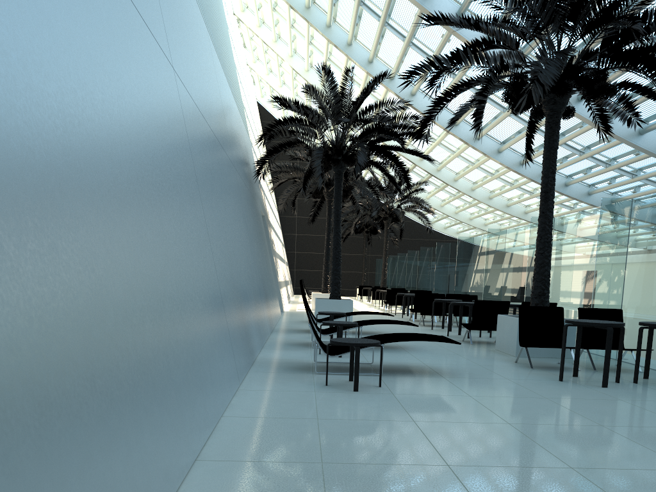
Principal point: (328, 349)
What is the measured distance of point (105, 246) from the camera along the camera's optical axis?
2623mm

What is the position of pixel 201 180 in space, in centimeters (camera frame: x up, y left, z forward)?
(183, 137, 604)

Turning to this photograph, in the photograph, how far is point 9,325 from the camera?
1.67 meters

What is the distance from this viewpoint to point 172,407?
323cm

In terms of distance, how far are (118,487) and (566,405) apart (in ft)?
15.4

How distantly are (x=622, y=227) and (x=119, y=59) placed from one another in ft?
27.2

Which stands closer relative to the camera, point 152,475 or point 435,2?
point 152,475

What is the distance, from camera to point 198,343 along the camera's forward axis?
4284 mm

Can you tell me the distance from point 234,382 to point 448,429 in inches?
89.2

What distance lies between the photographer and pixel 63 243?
216 centimetres

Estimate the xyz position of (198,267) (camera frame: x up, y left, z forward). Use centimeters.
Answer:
(72, 113, 488)

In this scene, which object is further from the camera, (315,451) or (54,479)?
(315,451)

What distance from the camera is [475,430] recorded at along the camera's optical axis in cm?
451

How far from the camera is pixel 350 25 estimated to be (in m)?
18.7

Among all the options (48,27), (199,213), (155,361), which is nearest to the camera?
(48,27)

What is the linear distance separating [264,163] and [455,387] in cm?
1002

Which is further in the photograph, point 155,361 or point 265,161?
point 265,161

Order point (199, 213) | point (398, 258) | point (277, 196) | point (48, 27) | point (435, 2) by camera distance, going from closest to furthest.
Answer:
point (48, 27) → point (199, 213) → point (435, 2) → point (398, 258) → point (277, 196)

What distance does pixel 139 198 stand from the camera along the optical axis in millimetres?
3394

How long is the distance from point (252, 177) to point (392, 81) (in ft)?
26.8

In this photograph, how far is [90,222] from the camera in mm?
2493

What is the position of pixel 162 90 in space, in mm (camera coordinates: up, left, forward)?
(2225, 1418, 4781)

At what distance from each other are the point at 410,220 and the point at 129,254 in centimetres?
3811
